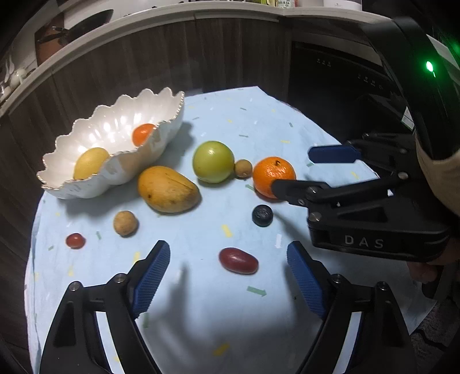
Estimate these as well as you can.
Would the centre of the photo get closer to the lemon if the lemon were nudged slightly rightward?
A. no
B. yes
B.
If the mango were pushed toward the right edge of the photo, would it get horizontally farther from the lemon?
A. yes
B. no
A.
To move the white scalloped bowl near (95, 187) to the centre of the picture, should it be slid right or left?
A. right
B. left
A.
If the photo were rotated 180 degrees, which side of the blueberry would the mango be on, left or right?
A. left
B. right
B.
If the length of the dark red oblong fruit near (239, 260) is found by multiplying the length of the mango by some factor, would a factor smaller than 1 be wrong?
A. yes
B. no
B.
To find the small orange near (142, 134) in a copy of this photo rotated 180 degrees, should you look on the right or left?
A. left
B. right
B.
